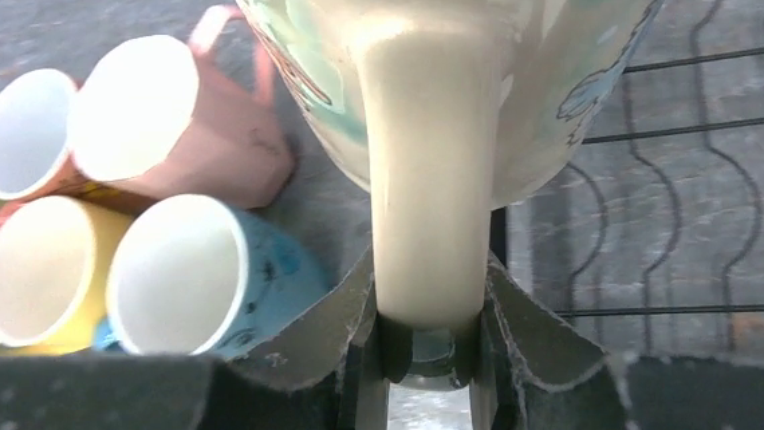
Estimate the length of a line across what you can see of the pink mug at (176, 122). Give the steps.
Physical size ≈ 11.4 cm
Edges: (72, 151), (273, 97)
Size in pixels = sqrt((273 - 72)^2 + (151 - 97)^2) = 208 px
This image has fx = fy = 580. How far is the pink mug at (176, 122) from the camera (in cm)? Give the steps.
Distance = focal length * physical size / size in pixels = 580 * 11.4 / 208 = 31.8 cm
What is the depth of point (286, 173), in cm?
38.0
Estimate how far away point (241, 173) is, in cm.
33.7
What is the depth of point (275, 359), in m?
0.074
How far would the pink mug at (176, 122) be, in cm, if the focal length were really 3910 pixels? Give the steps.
Distance = focal length * physical size / size in pixels = 3910 * 11.4 / 208 = 214.3 cm
